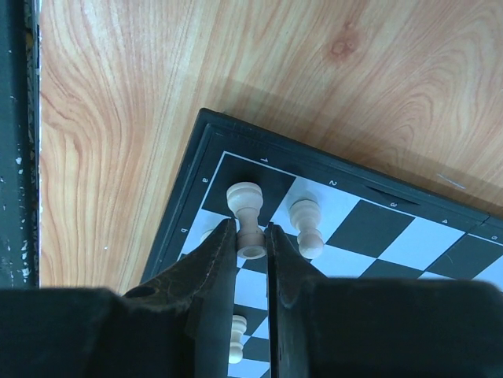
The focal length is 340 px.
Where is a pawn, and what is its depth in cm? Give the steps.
Pixel: (303, 212)
Edges: (302, 200), (312, 258)
Apparent span = √((312 − 302)² + (258 − 200)²) = 59 px
Actual span ≈ 2.8 cm
Distance = focal length × actual span / apparent span = 340 × 2.8 / 59 = 16.1 cm
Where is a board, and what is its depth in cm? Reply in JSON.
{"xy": [401, 234], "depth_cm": 18.4}
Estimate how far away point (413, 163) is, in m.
0.18
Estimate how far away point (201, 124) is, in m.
0.14
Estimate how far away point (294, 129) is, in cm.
16.4
